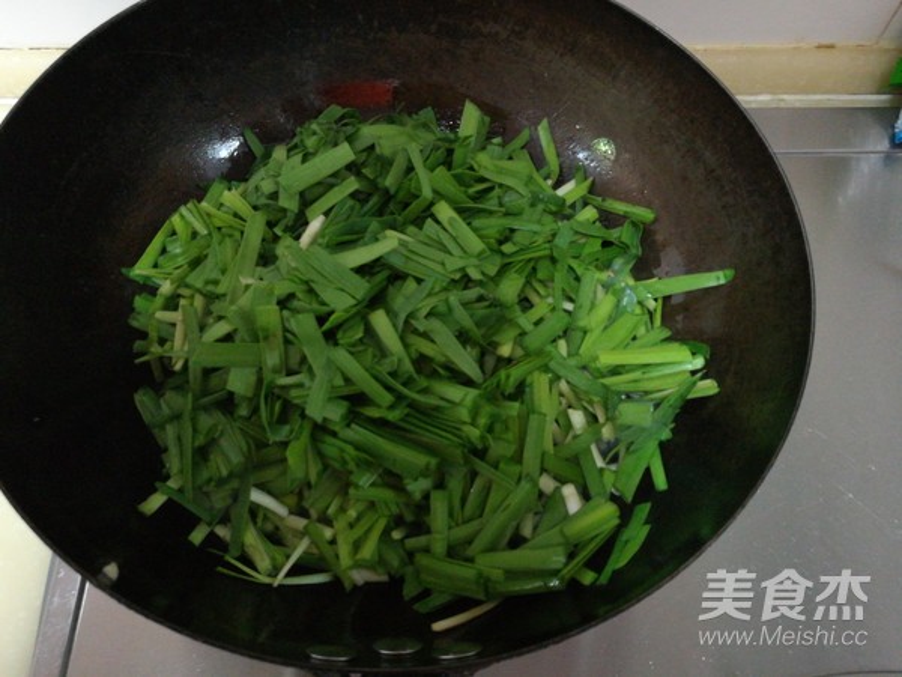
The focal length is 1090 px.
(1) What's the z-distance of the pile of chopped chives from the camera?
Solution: 45.9 cm.
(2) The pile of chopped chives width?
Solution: 25.0 cm.
